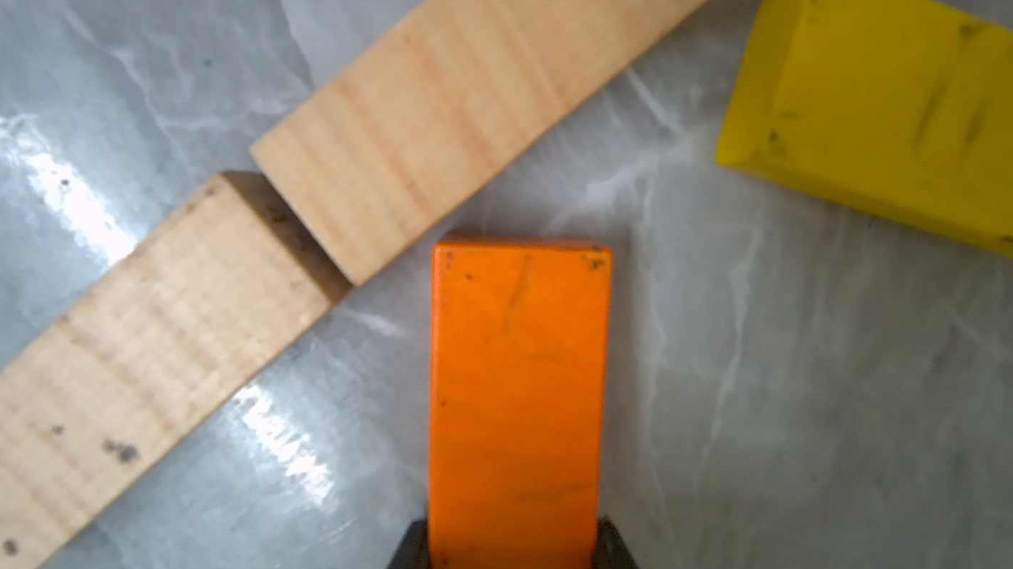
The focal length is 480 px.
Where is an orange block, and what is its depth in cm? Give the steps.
Pixel: (519, 367)
Endpoints: (429, 472), (599, 475)
Apparent size = sqrt((599 - 429)**2 + (475 - 472)**2) = 170 px
Physical size ~ 2.8 cm
Distance = focal length * physical size / apparent size = 480 * 2.8 / 170 = 7.9 cm
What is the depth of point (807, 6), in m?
0.074
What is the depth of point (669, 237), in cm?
9.2
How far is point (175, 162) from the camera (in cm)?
8.3
